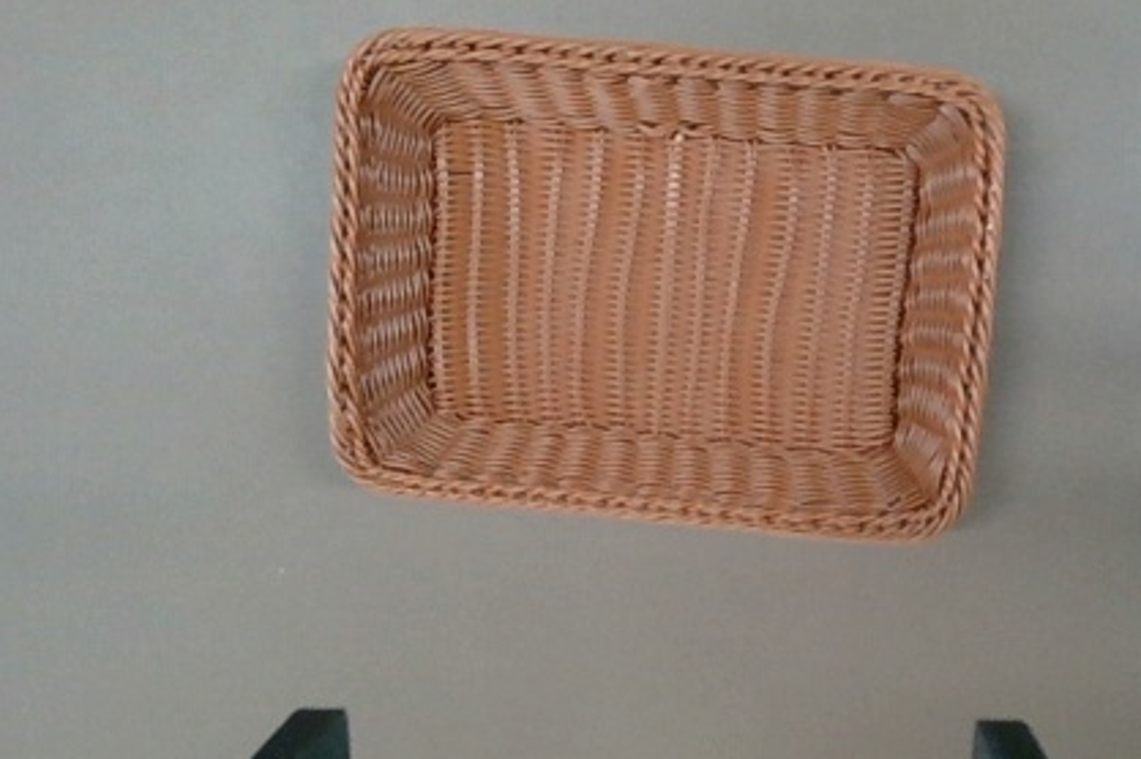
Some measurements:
Prompt: Checking: how far is the brown basket from my camera right now?
(A) 121.0 centimeters
(B) 60.9 centimeters
(C) 85.8 centimeters
(D) 43.2 centimeters
Response: B

Prompt: Does a 10 centimeters opening suffice to grasp the brown basket across its width?
(A) No
(B) Yes
Response: A

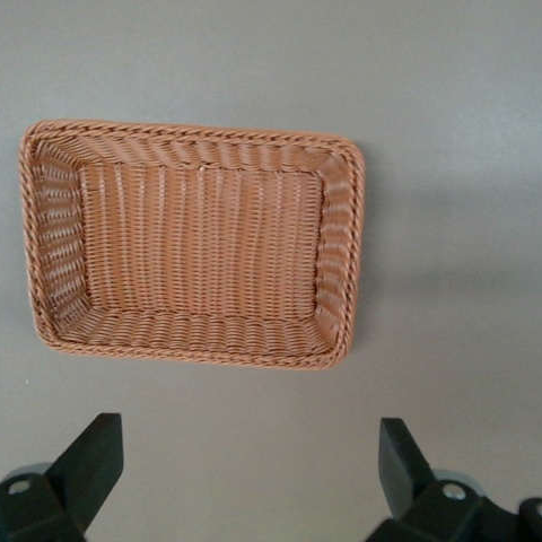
Prompt: Checking: how far is the brown basket from my camera right now?
(A) 50.7 centimeters
(B) 21.3 centimeters
(C) 32.9 centimeters
(D) 13.8 centimeters
Response: A

